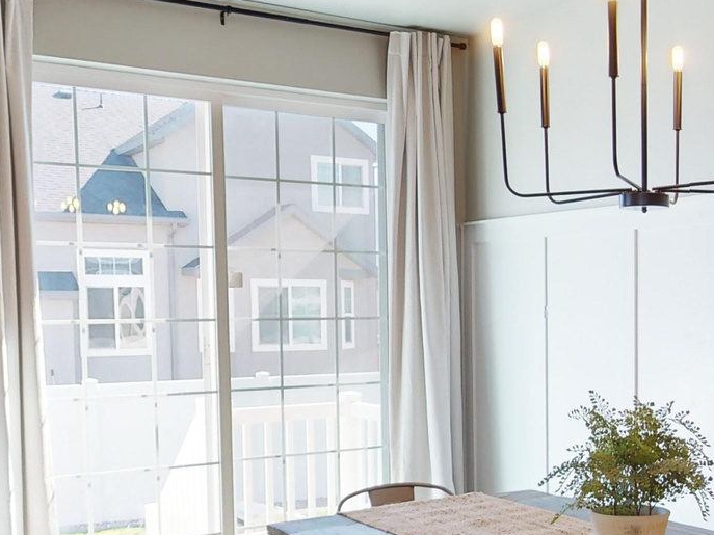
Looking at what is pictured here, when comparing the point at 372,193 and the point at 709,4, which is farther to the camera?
the point at 372,193

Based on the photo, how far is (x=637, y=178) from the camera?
4.16 metres

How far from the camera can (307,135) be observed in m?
5.19

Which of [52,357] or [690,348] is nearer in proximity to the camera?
[690,348]

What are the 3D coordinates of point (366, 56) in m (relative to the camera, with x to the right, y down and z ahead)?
(0.08, -0.97, 5.21)

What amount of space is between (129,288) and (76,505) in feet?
3.02

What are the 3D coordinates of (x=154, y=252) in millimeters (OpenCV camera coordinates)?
(-814, -45, 4865)

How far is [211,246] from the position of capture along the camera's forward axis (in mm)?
4946

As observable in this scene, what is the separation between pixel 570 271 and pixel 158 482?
199 cm

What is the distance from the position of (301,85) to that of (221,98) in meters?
0.35

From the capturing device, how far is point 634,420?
7.79 ft

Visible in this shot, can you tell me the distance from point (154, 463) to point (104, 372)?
0.44 metres

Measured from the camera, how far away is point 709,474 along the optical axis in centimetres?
389

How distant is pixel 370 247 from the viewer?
17.3 ft

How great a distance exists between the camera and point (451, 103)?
5276 mm

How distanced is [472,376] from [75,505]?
1853mm

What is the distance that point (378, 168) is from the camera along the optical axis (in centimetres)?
532

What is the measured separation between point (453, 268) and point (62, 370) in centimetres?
176

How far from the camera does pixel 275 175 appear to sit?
16.8 ft

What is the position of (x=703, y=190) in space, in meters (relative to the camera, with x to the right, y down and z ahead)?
(0.78, -0.18, 2.34)

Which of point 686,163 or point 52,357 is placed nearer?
point 686,163
